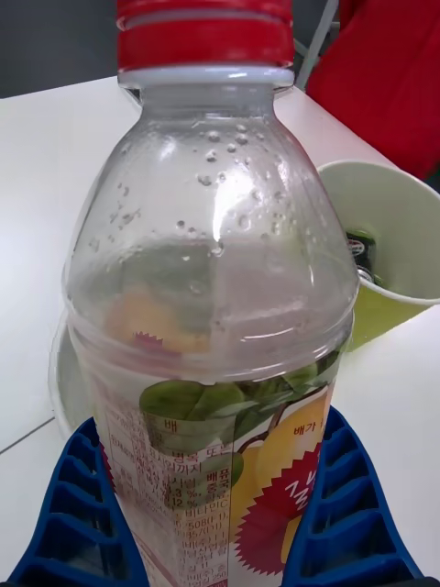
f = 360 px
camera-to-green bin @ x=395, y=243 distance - 19.2 inches.
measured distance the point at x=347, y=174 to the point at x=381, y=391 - 12.5 inches.
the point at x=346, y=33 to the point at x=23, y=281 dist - 33.4 inches.
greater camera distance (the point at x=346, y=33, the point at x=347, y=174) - The point at x=346, y=33.
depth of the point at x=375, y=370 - 21.7 inches.
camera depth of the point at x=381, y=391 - 21.0 inches.
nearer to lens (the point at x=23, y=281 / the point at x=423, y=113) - The point at x=23, y=281.
